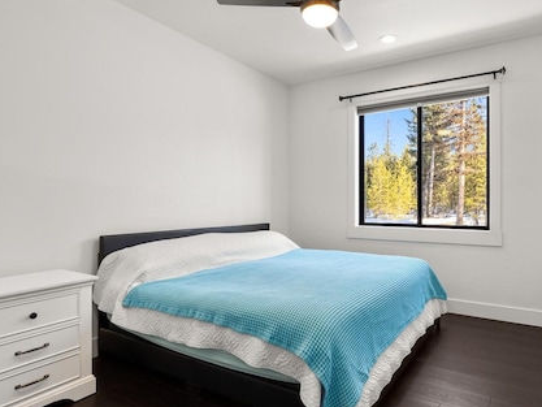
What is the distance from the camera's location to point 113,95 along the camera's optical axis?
292 cm

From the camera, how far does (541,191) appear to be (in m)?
2.94

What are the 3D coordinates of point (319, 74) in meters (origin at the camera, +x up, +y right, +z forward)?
(1.53, 0.59, 4.23)

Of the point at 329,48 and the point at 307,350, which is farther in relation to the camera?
the point at 329,48

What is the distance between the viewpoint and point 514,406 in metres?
1.81

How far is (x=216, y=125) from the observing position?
3739 millimetres

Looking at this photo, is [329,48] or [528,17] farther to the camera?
[329,48]

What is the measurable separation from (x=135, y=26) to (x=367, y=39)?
1.98m

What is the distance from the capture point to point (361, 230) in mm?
4016

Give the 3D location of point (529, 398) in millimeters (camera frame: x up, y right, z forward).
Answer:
(-1101, 1462, 1864)

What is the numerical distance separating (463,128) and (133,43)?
3.15m

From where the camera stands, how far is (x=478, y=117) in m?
3.41

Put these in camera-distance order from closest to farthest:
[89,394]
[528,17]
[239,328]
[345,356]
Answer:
[345,356], [239,328], [89,394], [528,17]

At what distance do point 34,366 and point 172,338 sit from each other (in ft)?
2.21

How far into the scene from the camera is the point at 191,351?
2.09 metres

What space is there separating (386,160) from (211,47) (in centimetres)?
223

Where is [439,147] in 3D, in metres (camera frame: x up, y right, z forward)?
(0.60, 1.82, 3.67)

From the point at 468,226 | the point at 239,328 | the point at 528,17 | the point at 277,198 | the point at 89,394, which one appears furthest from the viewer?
the point at 277,198

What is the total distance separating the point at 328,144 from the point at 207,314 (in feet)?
9.36

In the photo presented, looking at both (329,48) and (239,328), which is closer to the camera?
(239,328)

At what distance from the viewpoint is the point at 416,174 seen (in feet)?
12.5

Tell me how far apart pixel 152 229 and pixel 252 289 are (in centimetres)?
137

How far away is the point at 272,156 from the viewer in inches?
175
